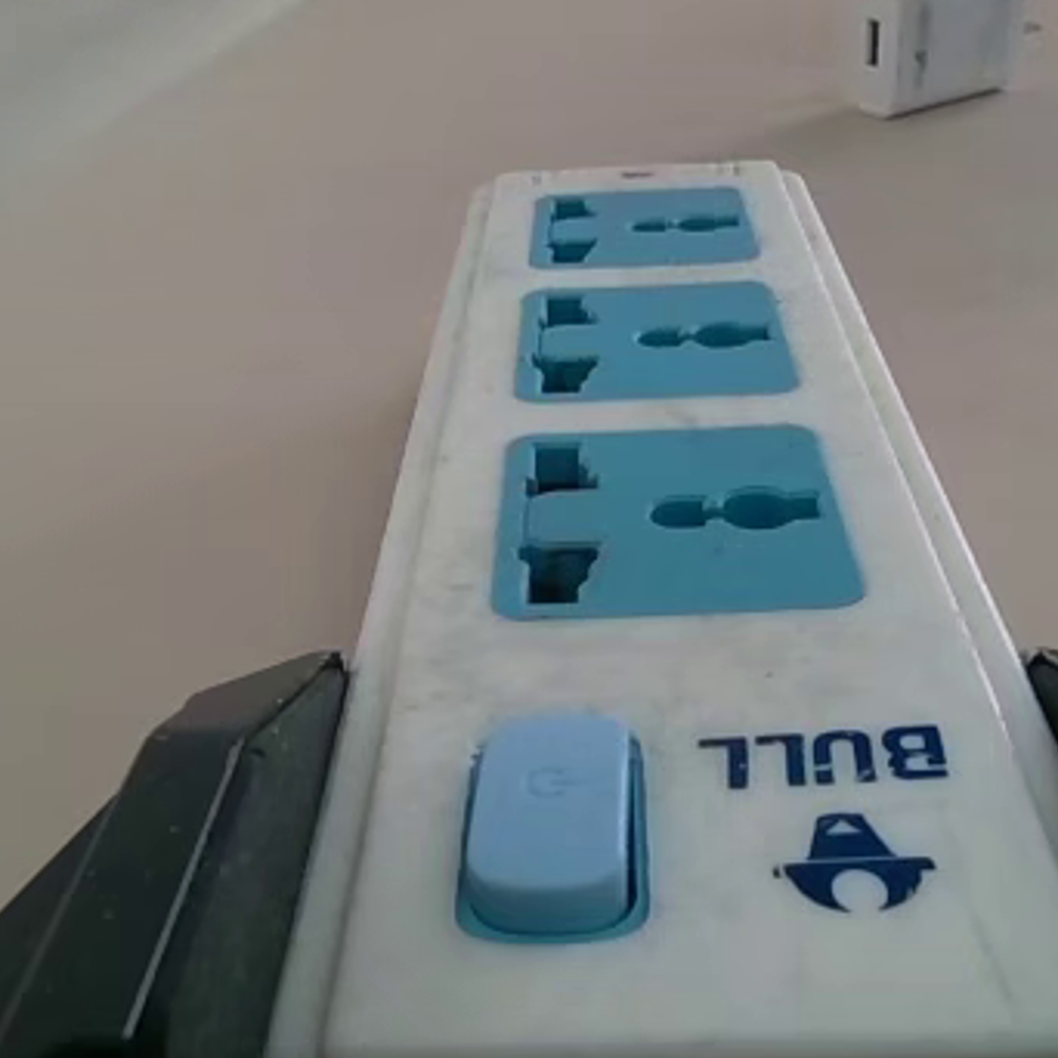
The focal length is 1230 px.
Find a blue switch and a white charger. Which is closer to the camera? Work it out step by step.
Blue switch: at (555, 790), depth ≈ 8.1 cm
White charger: at (932, 26), depth ≈ 31.9 cm
Compare the depths: 8.1 < 31.9
Closer to the camera: blue switch
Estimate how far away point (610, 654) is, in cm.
9.8
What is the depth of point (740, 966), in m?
0.074
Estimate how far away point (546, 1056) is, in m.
0.070
